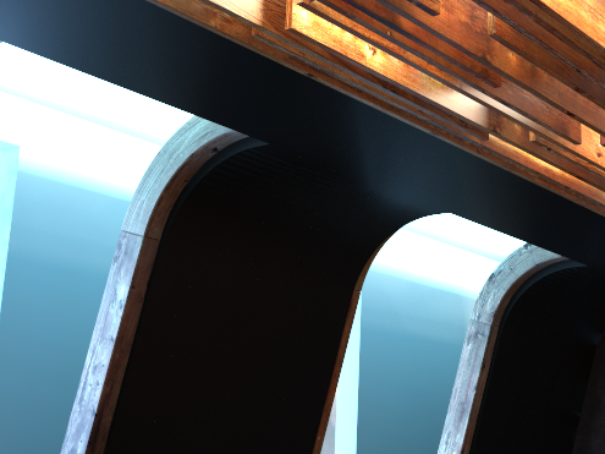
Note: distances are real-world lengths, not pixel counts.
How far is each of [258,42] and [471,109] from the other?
988 mm

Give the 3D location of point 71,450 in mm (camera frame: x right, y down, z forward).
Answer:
(-1094, 1054, 5103)

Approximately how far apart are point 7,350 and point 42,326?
0.87 feet

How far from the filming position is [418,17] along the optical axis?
10.1ft

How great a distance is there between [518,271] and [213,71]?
13.5 feet

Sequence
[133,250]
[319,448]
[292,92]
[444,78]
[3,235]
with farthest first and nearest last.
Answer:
[319,448] > [3,235] > [133,250] > [292,92] > [444,78]

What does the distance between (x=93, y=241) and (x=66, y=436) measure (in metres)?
1.52

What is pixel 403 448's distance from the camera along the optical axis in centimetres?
869

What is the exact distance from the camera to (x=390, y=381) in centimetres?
863

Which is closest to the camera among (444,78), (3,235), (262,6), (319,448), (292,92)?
(262,6)

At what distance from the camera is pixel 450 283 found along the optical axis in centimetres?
949

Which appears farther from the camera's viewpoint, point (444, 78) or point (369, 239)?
point (369, 239)

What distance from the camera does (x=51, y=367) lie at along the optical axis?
605 centimetres

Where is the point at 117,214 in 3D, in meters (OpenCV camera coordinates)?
(-1.13, -0.08, 6.53)

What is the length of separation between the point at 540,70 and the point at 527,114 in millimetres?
239

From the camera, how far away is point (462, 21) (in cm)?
327

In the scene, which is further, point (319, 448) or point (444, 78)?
point (319, 448)

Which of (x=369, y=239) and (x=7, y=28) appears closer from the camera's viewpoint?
(x=7, y=28)

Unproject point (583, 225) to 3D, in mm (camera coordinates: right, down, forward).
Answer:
(1587, -12, 6138)

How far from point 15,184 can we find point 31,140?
283 millimetres

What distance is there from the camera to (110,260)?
645 centimetres

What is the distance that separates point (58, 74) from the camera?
5.60 meters

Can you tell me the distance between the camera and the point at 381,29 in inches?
125
